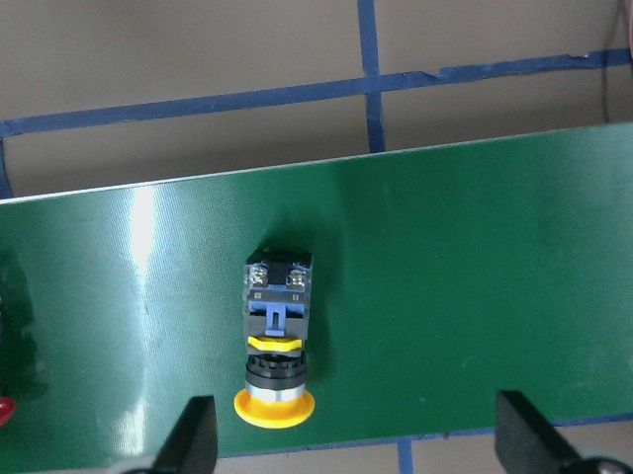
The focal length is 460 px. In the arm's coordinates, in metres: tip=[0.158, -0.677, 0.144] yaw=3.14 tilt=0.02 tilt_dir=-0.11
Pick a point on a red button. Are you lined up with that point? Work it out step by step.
Red button: at (7, 405)
Going straight down, the gripper lands at: (345, 333)
Gap right in the picture: about -0.177 m
Gap up in the picture: about -0.034 m
Picture right, in the arm's axes = (cos(yaw), sin(yaw)) = (cos(3.14), sin(3.14)) = (-1.000, 0.002)
Picture up, in the arm's axes = (-sin(yaw), cos(yaw)) = (-0.002, -1.000)
Move = gap right * picture right + gap up * picture up = -0.177 * (-1.000, 0.002) + (-0.034) * (-0.002, -1.000) = (0.177, 0.034) m
Goal = tip + move = (0.158, -0.677) + (0.177, 0.034) = (0.335, -0.643) m
Length of the move = sqrt(0.177^2 + 0.034^2) = 0.180 m
Lined up (within 0.02 m)? 0.180 >= 0.02, so no
